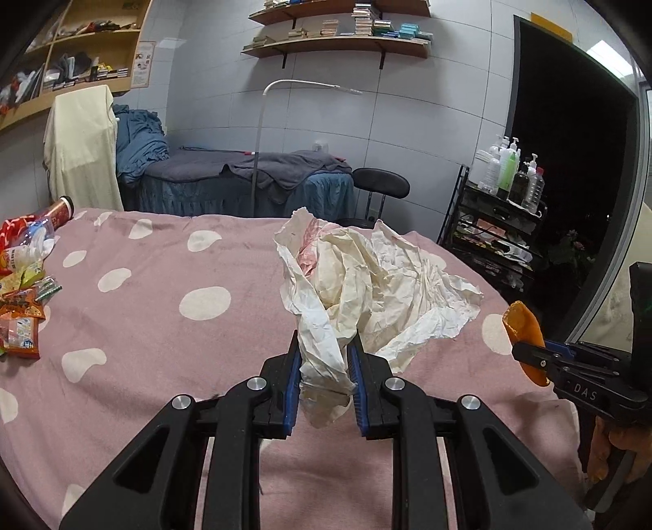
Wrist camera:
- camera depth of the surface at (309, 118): 54.0 inches
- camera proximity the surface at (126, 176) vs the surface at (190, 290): The surface at (190, 290)
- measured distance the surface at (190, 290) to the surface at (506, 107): 59.7 inches
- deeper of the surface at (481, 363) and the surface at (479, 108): The surface at (479, 108)
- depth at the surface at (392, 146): 48.7 inches
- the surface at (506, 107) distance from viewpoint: 32.5 inches
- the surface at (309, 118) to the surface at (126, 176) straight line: 50.5 inches
